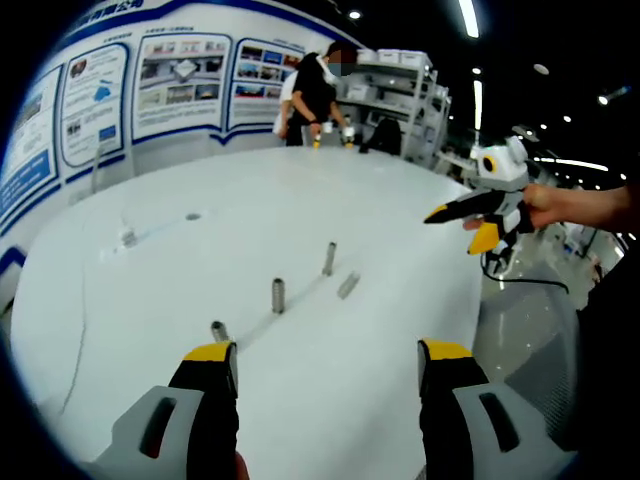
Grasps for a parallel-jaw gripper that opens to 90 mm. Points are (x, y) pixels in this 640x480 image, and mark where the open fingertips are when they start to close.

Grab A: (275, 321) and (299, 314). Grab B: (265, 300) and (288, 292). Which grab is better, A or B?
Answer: B

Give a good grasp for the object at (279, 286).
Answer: [[266, 300], [289, 296]]

